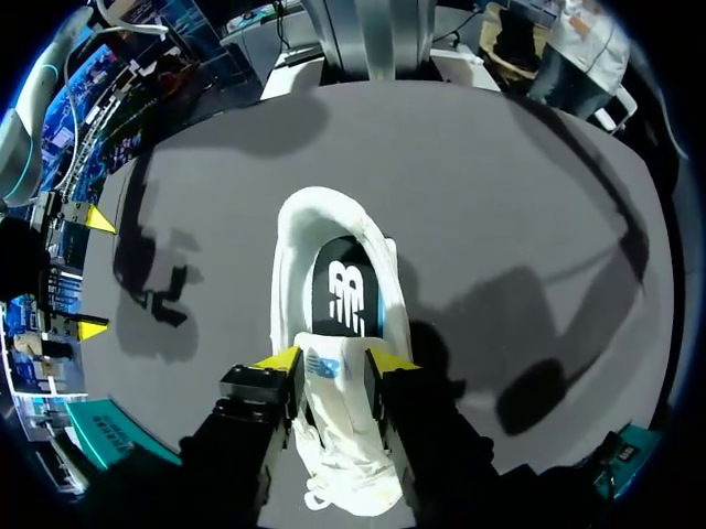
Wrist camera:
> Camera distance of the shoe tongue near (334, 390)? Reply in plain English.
That's 13.6 centimetres.
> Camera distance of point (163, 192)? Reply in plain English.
That's 31.1 centimetres.
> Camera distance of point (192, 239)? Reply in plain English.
That's 27.2 centimetres.
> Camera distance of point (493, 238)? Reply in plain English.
That's 20.6 centimetres.
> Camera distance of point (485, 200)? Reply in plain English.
That's 21.6 centimetres.
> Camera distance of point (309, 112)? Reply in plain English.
That's 28.3 centimetres.
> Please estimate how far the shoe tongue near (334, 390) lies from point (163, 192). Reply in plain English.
Roughly 41.9 centimetres in a straight line.
